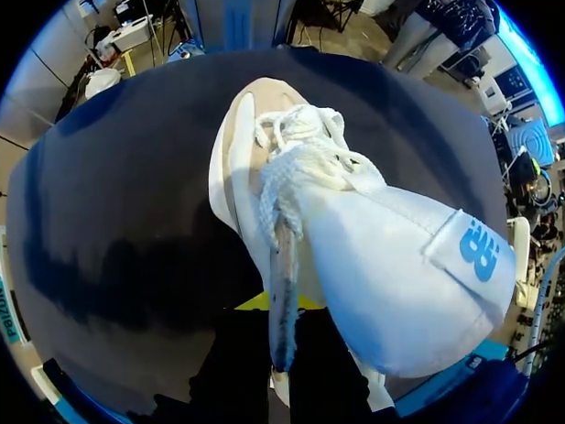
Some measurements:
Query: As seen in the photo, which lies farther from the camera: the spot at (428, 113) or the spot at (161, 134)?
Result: The spot at (428, 113).
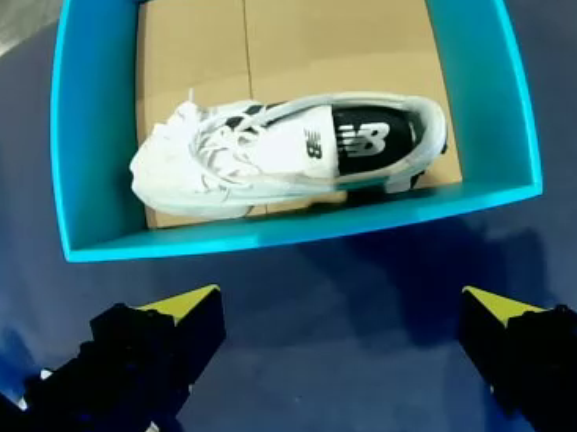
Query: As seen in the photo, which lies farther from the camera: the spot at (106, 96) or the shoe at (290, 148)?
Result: The spot at (106, 96).
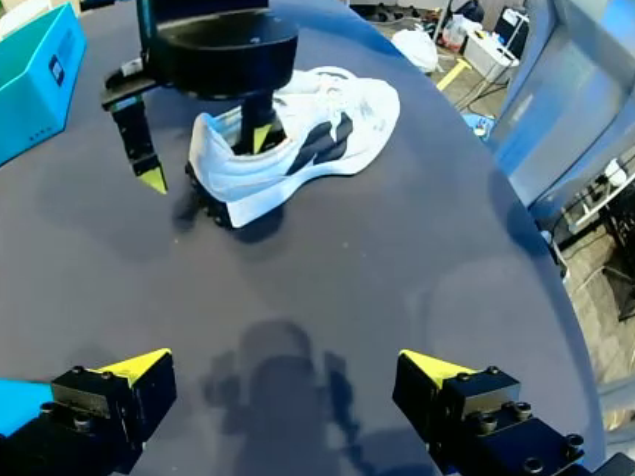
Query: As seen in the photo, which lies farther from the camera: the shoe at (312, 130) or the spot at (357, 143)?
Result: The spot at (357, 143).
